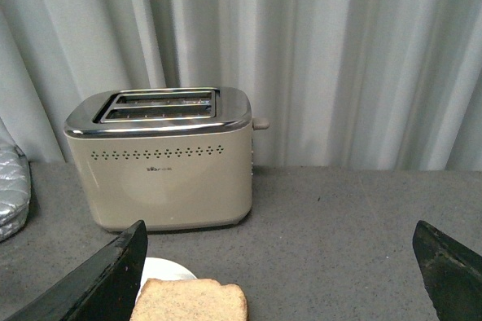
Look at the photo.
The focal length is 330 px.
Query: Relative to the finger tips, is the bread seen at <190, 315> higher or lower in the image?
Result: lower
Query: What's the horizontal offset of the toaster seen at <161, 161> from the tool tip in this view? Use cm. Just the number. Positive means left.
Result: 12.1
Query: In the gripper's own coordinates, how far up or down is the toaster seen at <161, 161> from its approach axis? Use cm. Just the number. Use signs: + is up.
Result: -15.0
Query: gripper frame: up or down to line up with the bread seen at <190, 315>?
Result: down
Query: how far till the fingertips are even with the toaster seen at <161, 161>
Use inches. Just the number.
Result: 11.4
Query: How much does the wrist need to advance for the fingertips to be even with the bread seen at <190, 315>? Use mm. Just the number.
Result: 142
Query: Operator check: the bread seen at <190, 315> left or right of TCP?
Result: left
